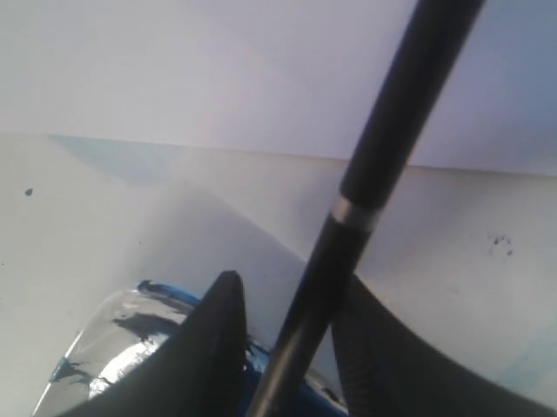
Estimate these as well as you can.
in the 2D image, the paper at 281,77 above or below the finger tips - Above.
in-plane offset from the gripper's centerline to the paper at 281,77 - Left 0.0 centimeters and up 6.1 centimeters.
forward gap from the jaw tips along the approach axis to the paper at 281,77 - 2.7 centimeters.
